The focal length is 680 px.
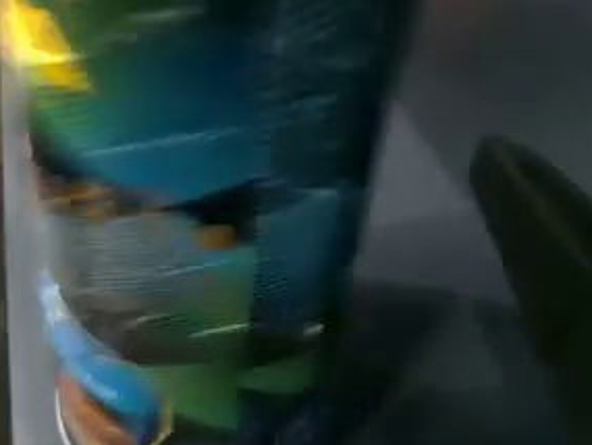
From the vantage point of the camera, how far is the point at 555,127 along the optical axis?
257 mm

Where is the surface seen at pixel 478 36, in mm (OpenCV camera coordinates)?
(74, -77, 296)

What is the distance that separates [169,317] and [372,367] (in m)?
0.104

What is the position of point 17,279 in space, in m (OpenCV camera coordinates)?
(-0.082, 0.017, 0.194)

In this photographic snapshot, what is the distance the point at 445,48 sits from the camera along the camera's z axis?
0.941 ft

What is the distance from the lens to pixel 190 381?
0.341 feet

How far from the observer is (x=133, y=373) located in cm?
10.3

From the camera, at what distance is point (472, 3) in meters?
0.314

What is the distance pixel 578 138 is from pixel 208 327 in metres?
0.194

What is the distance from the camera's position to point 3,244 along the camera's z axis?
0.661 ft

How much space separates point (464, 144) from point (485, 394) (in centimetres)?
9.3

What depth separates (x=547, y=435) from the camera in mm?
181

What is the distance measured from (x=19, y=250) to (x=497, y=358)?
13.9cm

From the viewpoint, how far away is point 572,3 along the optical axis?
319 millimetres

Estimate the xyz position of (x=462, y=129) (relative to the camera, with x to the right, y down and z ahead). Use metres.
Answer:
(0.057, -0.033, 0.253)

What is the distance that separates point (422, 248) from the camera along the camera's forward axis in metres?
0.217

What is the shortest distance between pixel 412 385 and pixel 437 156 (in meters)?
0.086
